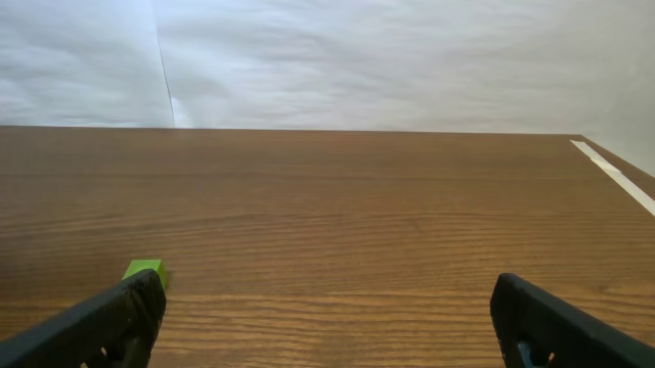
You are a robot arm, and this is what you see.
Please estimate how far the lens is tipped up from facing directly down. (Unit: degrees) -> 58
